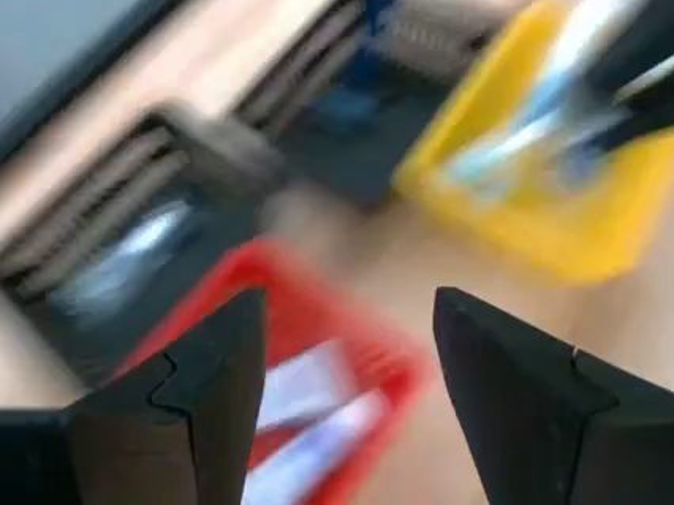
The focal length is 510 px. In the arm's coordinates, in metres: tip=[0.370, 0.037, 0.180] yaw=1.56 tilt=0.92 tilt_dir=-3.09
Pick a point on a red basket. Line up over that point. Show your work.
Red basket: pixel (312, 315)
Going straight down, the gripper lands at: (360, 441)
Error right in the image ≈ -0.022 m
Error up in the image ≈ 0.061 m
Image right, in the arm's axes = (cos(yaw), sin(yaw)) = (cos(1.56), sin(1.56)) = (0.011, 1.000)
Image up, in the arm's axes = (-sin(yaw), cos(yaw)) = (-1.000, 0.011)
Move = error right × image right + error up × image up = -0.022 × (0.011, 1.000) + 0.061 × (-1.000, 0.011) = (-0.061, -0.021) m
Goal = tip + move = (0.370, 0.037) + (-0.061, -0.021) = (0.309, 0.016) m
Length of the move = √((-0.061)² + (-0.021)²) = 0.065 m
Lined up before the move (within 0.02 m)? 0.065 ≥ 0.02, so no
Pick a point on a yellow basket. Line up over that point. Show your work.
Yellow basket: pixel (579, 236)
Going straight down, the gripper lands at: (360, 441)
Error right in the image ≈ 0.138 m
Error up in the image ≈ 0.117 m
Image right, in the arm's axes = (cos(yaw), sin(yaw)) = (cos(1.56), sin(1.56)) = (0.011, 1.000)
Image up, in the arm's axes = (-sin(yaw), cos(yaw)) = (-1.000, 0.011)
Move = error right × image right + error up × image up = 0.138 × (0.011, 1.000) + 0.117 × (-1.000, 0.011) = (-0.115, 0.139) m
Goal = tip + move = (0.370, 0.037) + (-0.115, 0.139) = (0.255, 0.176) m
Length of the move = √((-0.115)² + 0.139²) = 0.180 m
Lined up before the move (within 0.02 m)? 0.180 ≥ 0.02, so no
